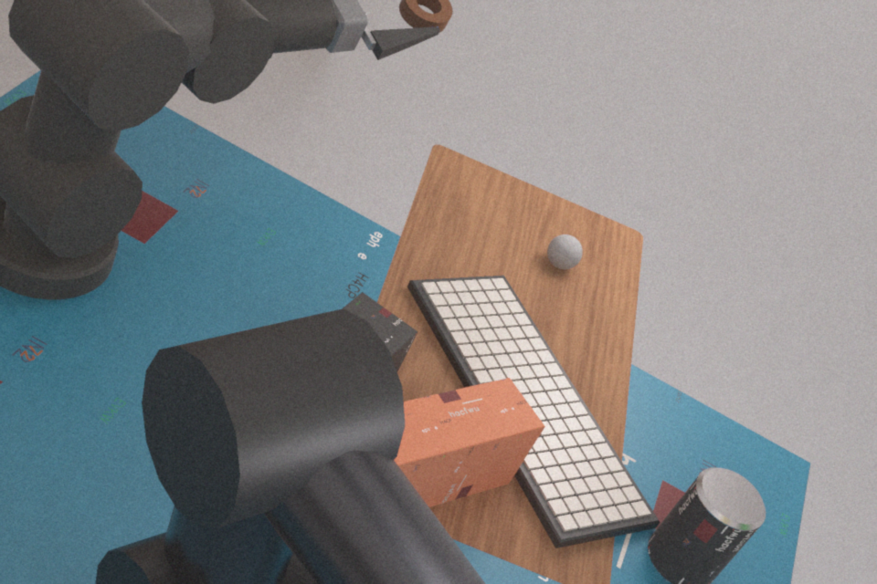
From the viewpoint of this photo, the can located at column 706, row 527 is 1.23 m away.
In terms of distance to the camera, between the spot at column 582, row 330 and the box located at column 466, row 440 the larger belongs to the spot at column 582, row 330.
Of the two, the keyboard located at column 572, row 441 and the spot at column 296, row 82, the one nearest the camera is the keyboard located at column 572, row 441.
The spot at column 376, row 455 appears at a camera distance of 0.79 m.
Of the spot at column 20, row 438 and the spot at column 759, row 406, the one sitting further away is the spot at column 759, row 406.
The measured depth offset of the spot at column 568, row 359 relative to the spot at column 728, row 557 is 0.23 m.
